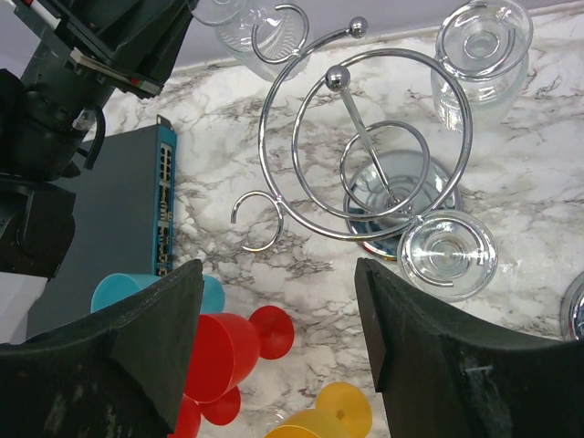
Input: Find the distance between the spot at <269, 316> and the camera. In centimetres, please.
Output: about 51.2 centimetres
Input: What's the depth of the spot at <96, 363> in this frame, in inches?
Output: about 2.7 inches
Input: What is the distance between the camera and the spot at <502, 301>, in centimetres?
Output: about 41.1 centimetres
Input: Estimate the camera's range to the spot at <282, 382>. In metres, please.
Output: about 0.495 metres
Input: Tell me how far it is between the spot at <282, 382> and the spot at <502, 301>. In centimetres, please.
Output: about 30.2 centimetres
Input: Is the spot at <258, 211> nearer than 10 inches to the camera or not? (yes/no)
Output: no
